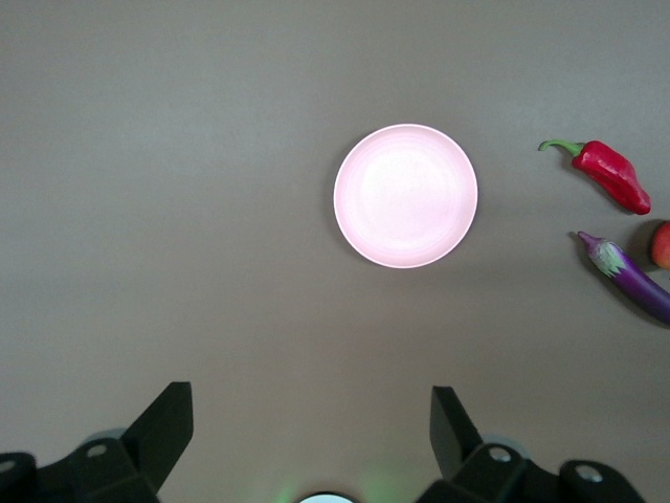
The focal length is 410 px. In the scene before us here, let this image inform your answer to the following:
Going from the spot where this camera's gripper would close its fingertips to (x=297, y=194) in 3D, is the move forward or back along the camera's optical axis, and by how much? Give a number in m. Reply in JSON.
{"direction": "forward", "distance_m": 0.424}

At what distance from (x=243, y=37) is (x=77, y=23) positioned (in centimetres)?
22.5

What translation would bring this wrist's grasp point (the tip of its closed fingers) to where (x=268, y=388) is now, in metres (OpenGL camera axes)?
(-0.103, -0.152, -0.492)

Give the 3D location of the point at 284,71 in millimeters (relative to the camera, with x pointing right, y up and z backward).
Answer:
(-74, 252, -553)

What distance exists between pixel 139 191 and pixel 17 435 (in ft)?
1.589

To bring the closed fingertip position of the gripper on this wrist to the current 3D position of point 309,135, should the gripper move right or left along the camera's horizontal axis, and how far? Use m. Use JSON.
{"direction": "left", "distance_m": 0.030}

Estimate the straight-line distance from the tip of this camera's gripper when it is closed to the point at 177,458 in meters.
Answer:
0.053

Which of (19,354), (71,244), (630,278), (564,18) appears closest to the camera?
(564,18)

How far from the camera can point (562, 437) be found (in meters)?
0.661

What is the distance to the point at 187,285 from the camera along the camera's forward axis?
62.2 cm

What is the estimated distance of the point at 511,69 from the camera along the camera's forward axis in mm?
546

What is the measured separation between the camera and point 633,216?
1.921 feet

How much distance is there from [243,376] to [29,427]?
38.3 centimetres

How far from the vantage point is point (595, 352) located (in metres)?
0.630

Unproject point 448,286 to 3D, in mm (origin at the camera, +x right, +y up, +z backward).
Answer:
(167, -46, -613)

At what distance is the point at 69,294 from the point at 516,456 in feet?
2.306

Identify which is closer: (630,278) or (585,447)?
(630,278)

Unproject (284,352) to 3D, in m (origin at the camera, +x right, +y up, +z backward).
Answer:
(-0.086, -0.153, -0.642)

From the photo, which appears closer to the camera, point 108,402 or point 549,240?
point 549,240

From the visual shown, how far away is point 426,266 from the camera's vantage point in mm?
607

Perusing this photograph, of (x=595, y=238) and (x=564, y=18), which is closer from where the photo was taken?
(x=564, y=18)

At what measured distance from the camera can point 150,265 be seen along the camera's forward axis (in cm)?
61.7

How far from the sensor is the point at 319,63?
0.550 metres

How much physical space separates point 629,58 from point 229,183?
0.573m

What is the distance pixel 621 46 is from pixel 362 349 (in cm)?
55.3

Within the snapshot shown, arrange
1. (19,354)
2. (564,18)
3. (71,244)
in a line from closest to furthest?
(564,18), (71,244), (19,354)

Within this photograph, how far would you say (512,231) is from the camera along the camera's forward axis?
1.945 ft
